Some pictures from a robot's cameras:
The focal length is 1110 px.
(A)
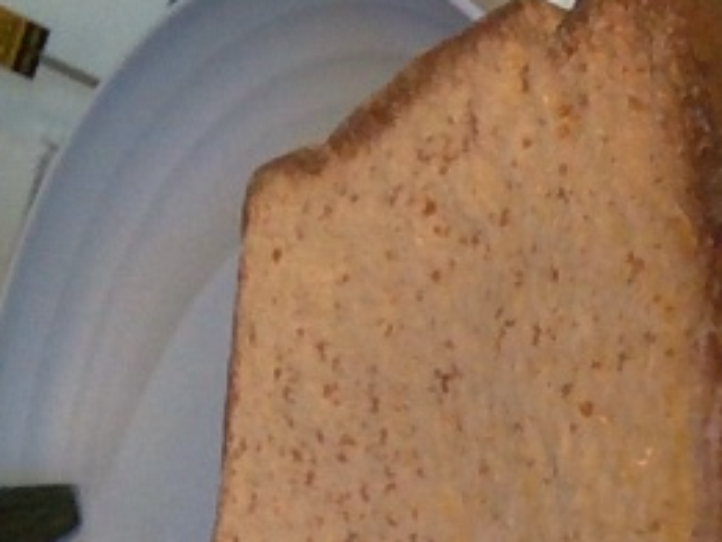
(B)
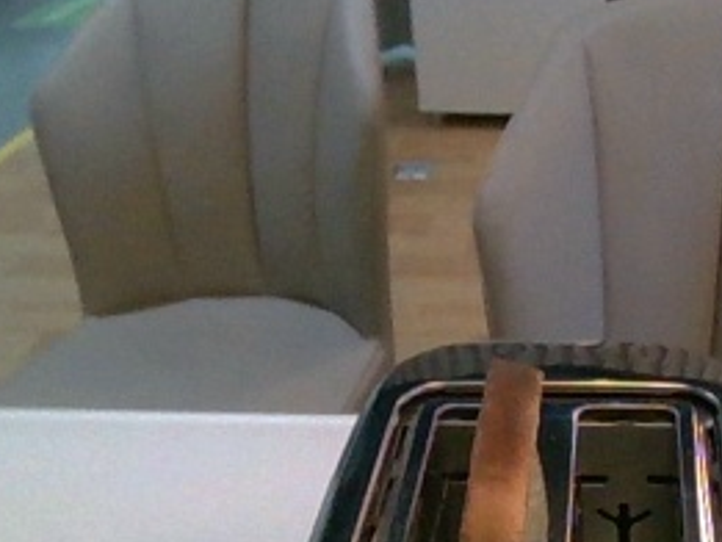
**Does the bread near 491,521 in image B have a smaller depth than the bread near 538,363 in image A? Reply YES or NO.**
NO.

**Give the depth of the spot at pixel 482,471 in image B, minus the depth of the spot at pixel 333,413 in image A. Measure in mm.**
188mm.

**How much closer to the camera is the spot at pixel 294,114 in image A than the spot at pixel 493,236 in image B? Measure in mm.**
824mm.

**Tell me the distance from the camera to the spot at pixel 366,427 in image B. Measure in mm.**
421mm.

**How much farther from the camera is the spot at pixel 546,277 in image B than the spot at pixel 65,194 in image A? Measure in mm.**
812mm.

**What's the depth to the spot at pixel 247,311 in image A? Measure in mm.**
180mm.

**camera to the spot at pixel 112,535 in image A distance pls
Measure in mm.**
253mm.

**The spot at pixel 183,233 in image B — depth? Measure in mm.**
1620mm.

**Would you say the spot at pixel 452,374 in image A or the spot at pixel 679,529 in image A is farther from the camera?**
The spot at pixel 452,374 in image A.

